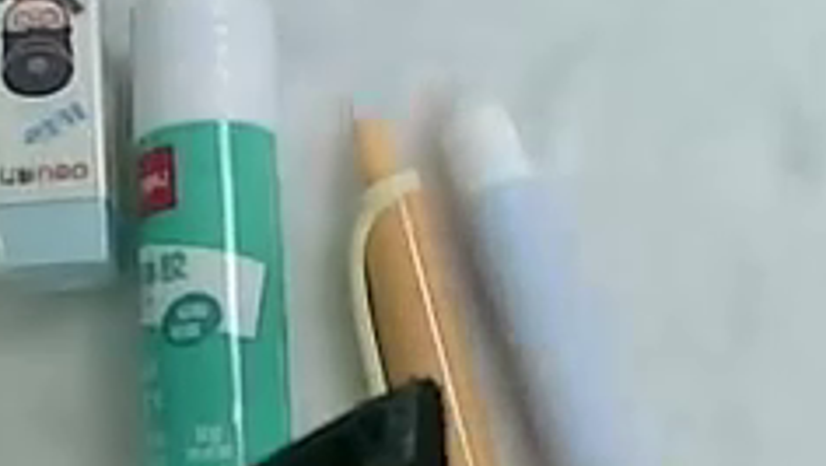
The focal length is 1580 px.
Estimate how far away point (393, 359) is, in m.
0.236
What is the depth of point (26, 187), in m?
0.227
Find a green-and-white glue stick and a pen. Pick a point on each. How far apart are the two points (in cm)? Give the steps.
Green-and-white glue stick: pixel (208, 96), depth: about 23.1 cm
Pen: pixel (400, 289), depth: about 23.7 cm
Gap in the image plane: about 4.0 cm
Depth gap = 23.7 - 23.1 = 0.6 cm
Distance = sqrt(gap in the image plane^2 + depth gap^2) = sqrt(4.0^2 + 0.6^2) = 4.0 cm
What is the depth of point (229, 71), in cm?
23.4
